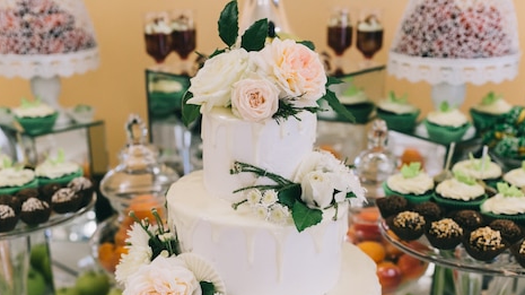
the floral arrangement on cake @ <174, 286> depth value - 102.9 centimeters
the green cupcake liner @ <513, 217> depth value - 127.3 centimeters
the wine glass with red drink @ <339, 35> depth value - 173.3 centimeters
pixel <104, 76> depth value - 211.7 centimeters
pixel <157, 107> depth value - 177.4 centimeters
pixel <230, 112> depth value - 106.3 centimeters
